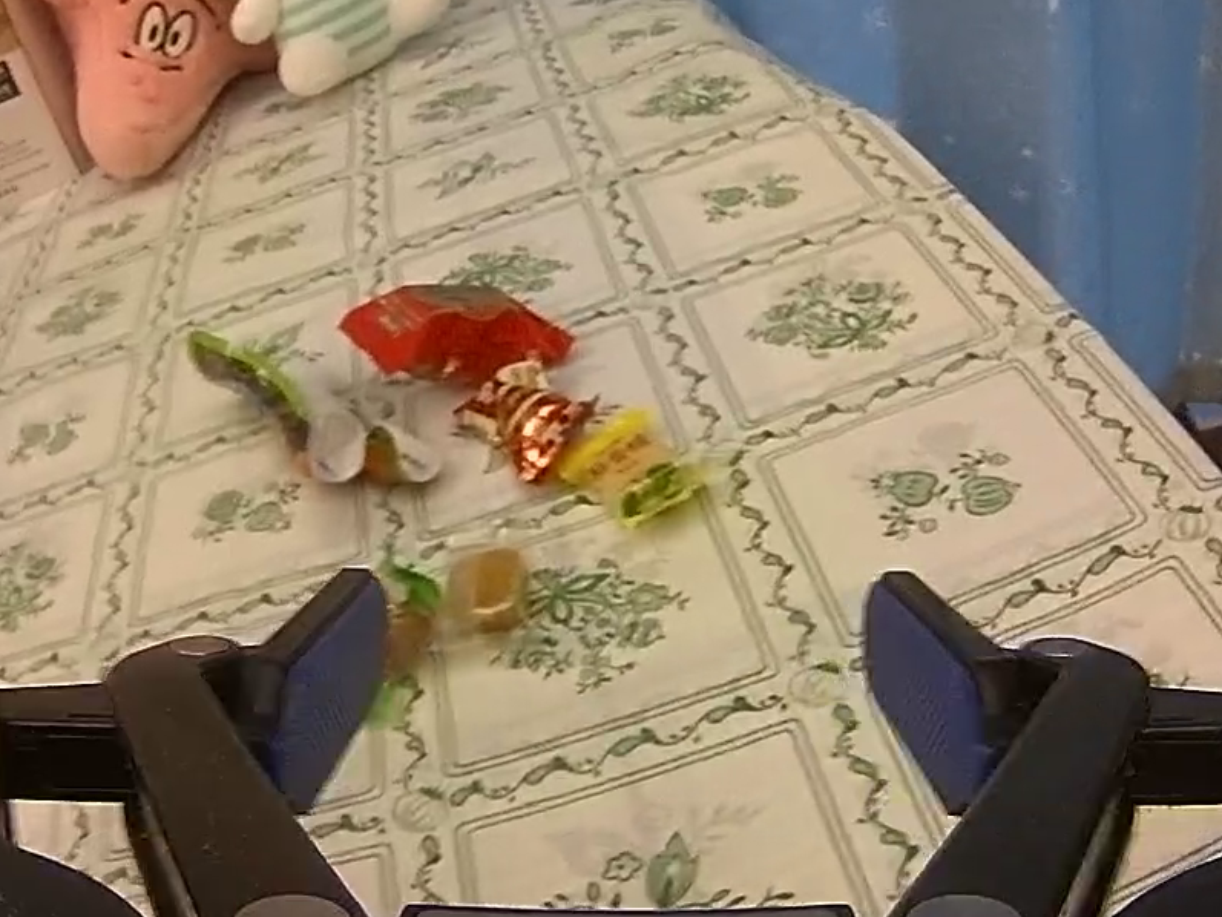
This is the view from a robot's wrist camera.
Could you work out how the pink plush at pixel (155, 49) must move to reach the red sweet at pixel (428, 327), in terms of the camera's left/right, up/down and forward/back? I need it in centimetres. Count right and up and forward as positive.

[+21.4, -16.1, -26.2]

Would the gripper, opening to 2 centimetres, be wide enough for the red sweet? Answer yes or no.

No.

